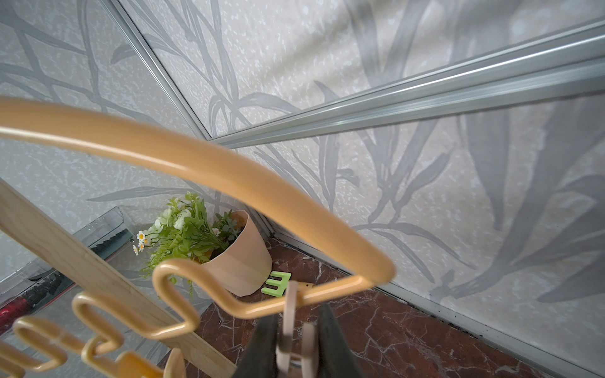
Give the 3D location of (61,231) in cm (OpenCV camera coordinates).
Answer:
(-20.7, 3.4, 18.8)

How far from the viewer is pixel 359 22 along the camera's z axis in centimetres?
21.8

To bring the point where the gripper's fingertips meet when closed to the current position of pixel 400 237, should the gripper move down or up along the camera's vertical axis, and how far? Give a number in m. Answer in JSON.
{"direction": "down", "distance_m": 0.029}

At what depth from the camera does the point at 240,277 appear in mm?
594

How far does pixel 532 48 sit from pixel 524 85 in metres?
0.02

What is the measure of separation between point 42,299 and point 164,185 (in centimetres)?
33.5

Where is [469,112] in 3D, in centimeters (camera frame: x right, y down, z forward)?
(16.8, -6.9, 20.4)

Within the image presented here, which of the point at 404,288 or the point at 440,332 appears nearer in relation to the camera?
the point at 440,332

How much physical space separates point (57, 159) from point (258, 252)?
538 mm

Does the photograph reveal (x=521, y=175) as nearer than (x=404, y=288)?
Yes

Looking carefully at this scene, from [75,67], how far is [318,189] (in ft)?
2.13

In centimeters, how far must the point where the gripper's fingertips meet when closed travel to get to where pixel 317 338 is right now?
2.1

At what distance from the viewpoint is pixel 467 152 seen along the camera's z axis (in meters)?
0.23

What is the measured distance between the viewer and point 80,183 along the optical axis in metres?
0.54

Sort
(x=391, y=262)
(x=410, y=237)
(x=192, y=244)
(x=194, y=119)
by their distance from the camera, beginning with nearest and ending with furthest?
(x=391, y=262)
(x=410, y=237)
(x=192, y=244)
(x=194, y=119)

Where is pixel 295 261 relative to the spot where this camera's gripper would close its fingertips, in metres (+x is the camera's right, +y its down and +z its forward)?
(-0.001, 0.156, 0.567)

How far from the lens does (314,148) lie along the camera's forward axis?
1.284ft

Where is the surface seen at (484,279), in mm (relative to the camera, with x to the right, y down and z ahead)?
(279, 123, 313)

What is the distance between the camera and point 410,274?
0.43 m

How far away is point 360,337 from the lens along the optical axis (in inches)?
16.61

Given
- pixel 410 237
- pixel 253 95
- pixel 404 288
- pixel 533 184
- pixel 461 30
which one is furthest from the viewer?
pixel 404 288

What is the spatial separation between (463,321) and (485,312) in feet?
0.14

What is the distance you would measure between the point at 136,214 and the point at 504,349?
850 mm

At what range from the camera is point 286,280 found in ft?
2.01

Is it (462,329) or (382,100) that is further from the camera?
(462,329)

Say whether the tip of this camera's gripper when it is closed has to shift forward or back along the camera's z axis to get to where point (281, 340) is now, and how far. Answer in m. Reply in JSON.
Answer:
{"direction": "back", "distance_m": 0.026}

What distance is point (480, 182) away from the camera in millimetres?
237
